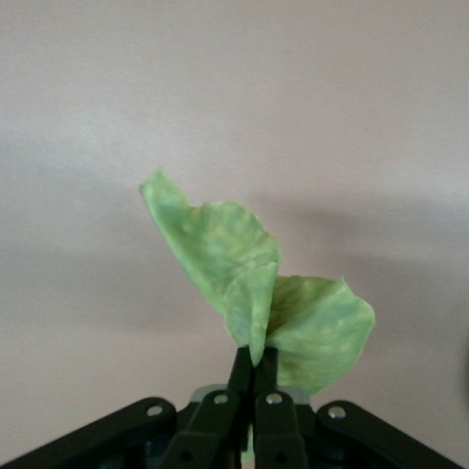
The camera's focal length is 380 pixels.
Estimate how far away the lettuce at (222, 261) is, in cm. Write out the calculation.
Real size: about 12.0 cm
Opposite edges: (142, 197), (352, 365)
Apparent size = sqrt((352 - 142)^2 + (365 - 197)^2) = 269 px
Depth = focal length * real size / apparent size = 380 * 12.0 / 269 = 17.0 cm
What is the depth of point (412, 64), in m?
0.290
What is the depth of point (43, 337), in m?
0.314
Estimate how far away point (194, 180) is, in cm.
29.9
